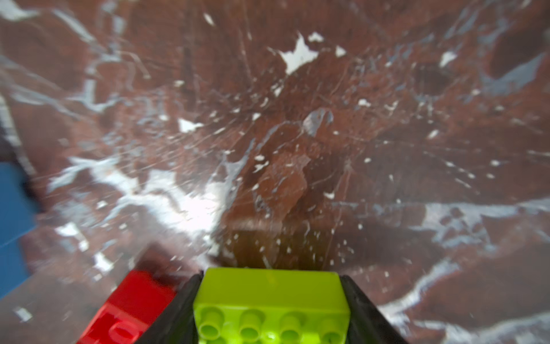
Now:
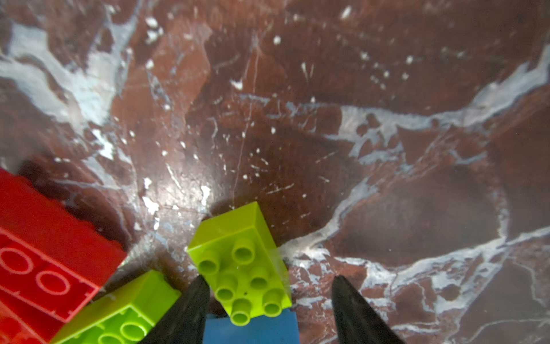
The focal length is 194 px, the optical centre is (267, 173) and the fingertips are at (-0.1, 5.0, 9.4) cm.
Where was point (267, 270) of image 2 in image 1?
out of view
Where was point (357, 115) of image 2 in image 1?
[441, 209]
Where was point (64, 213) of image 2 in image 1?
[173, 297]
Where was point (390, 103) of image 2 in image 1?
[474, 198]
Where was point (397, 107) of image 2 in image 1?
[481, 201]
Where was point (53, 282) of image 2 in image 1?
out of view
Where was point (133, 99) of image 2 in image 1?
[239, 212]
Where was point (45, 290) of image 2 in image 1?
out of view
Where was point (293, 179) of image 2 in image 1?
[377, 262]
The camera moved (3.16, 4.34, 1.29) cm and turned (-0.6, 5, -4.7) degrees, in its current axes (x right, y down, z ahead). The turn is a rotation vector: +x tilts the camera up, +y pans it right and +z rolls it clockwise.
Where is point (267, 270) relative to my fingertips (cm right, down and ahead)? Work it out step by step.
In image 1: out of view, so can't triangulate
Depth ≈ 8.9 cm
Right of the camera ≈ 0.0 cm
Down from the camera ≈ 4.2 cm
Offset = (right, down, depth) - fingertips = (0.0, 4.2, 8.9) - (-0.1, 5.0, 9.4) = (0.1, -0.8, -0.5) cm
Between the fingers? maybe
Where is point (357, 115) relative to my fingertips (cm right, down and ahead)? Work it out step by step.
In image 1: (441, 209)
Lens distortion: small
Without the rotation = (441, 209) rotated by (0.6, -5, 4.7) degrees = (409, 217)
Parallax in y = 217 - 115 = 102 px
Pixels from centre = 217 - 173 = 44 px
Depth = (focal length · move down - pixels from centre · move ahead) / parallax = (194 · 4.34 - 44 · 1.29) / 102 = (841.96 - 56.76) / 102 = 785.2 / 102 = 7.7 cm
Right of the camera = (x - centre x) · depth / focal length = (357 - 267) · 7.7 / 194 = 3.6 cm
Down from the camera = (y - centre y) · depth / focal length = (115 - 173) · 7.7 / 194 = -2.3 cm
Offset = (right, down, depth) - fingertips = (3.6, -2.3, 7.7) - (-0.1, 5.0, 9.4) = (3.7, -7.3, -1.7) cm
Between the fingers? no
